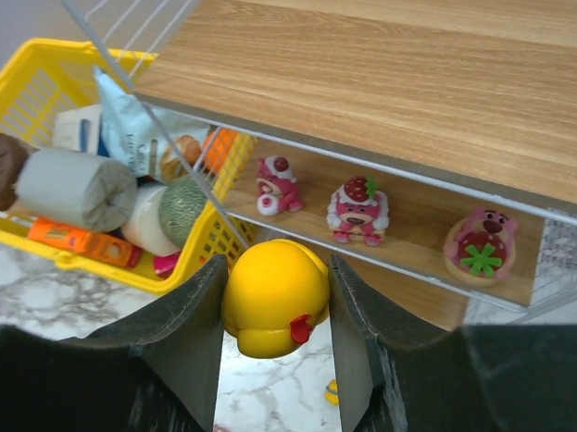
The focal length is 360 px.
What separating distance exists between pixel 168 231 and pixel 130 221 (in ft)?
0.284

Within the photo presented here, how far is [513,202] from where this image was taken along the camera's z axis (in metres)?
0.166

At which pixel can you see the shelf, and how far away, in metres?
(383,75), 0.200 metres

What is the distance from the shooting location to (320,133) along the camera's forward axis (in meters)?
0.190

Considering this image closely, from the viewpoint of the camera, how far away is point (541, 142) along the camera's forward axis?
166mm

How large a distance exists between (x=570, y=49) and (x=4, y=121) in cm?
71.6

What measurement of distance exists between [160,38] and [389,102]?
16.3 cm

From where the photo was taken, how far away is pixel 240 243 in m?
0.550

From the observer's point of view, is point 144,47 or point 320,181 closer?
point 320,181

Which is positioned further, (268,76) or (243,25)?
(243,25)

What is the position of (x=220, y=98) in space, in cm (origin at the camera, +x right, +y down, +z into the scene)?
(-4.0, -6.9, 21.3)

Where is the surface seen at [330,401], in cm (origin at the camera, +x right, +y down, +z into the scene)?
(5.8, 25.8, 50.0)

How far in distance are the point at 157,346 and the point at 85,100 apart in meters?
0.749

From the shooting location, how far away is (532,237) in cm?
30.3

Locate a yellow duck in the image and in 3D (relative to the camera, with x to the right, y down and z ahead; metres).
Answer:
(272, 304), at (-0.005, 0.030, 0.122)

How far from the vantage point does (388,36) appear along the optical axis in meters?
0.213

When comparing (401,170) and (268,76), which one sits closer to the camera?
(401,170)

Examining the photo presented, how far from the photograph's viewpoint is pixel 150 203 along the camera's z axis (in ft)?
1.774

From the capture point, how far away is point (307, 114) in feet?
0.646
